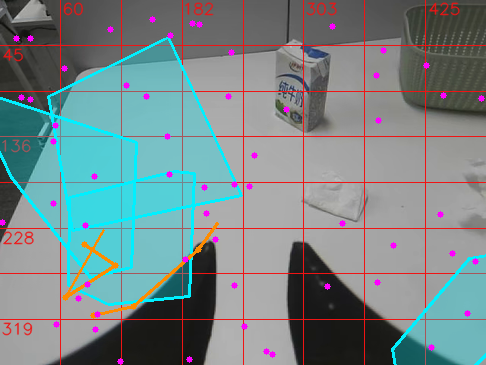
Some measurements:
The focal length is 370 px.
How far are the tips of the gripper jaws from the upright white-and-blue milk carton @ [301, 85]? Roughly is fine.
around 38 centimetres
